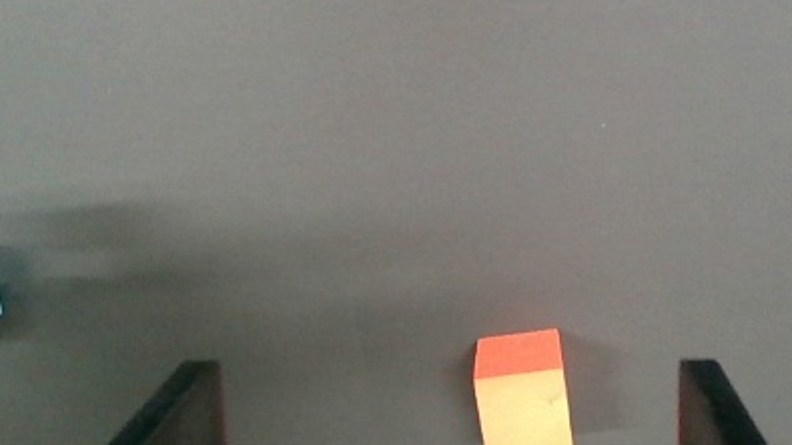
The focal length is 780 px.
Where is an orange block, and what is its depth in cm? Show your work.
Location: (518, 375)
Endpoints: (478, 401), (565, 390)
Span in pixels = √((565 − 478)² + (401 − 390)²) = 88 px
True span ≈ 6.0 cm
Distance from the camera = focal length × true span ÷ span in pixels = 780 × 6.0 ÷ 88 = 53.2 cm
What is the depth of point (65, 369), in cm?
59.8
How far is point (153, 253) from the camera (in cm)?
57.8
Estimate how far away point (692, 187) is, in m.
0.555
